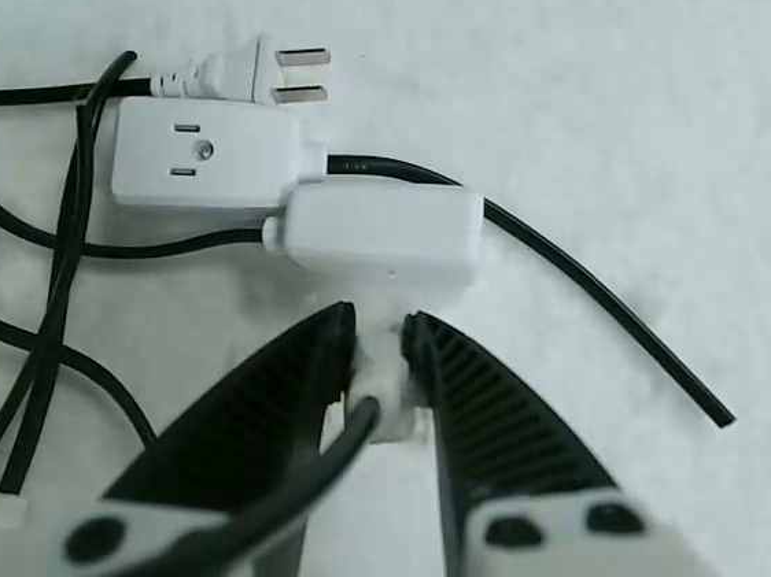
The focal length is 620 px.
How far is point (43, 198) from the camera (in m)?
0.181
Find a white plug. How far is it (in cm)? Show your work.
Location: (185, 152)
Endpoints: (116, 149), (325, 162)
Apparent span = sqrt((325 - 116)^2 + (162 - 149)^2) = 209 px
Physical span ≈ 5.4 cm
Depth = focal length * physical span / apparent span = 620 * 5.4 / 209 = 16.0 cm
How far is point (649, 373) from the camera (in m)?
0.168
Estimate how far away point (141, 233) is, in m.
0.178
